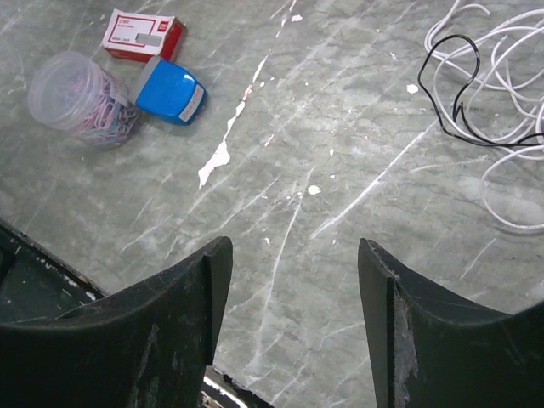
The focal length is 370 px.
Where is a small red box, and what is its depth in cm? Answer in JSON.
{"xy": [143, 36], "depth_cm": 31.1}
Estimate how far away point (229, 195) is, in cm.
26.8
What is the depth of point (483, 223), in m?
0.21
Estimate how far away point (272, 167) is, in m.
0.26
